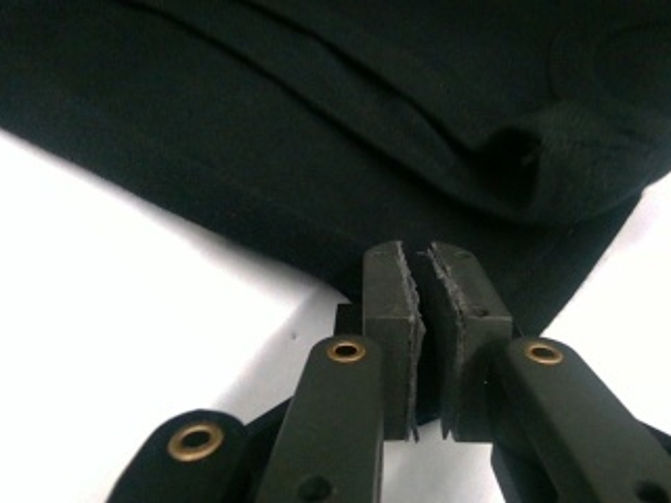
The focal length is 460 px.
(1) Tell me by how much point 204,49 is farther from the camera than point 330,239. Give it in metres. Answer in JSON.
Solution: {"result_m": 0.041}
(2) Tell me by how much point 76,420 is farther from the camera than point 462,319. Give it in metres. Answer in JSON.
Solution: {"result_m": 0.030}
(3) Distance, point 76,420 to point 353,263? Give it in metres. Answer in JSON.
Solution: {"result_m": 0.071}
(4) Farther one, point 179,162 or point 353,263? Answer in JSON.
Solution: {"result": "point 179,162"}
(5) Distance from camera to point 175,250: does it exceed 0.05 metres? Answer in JSON.
Solution: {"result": true}
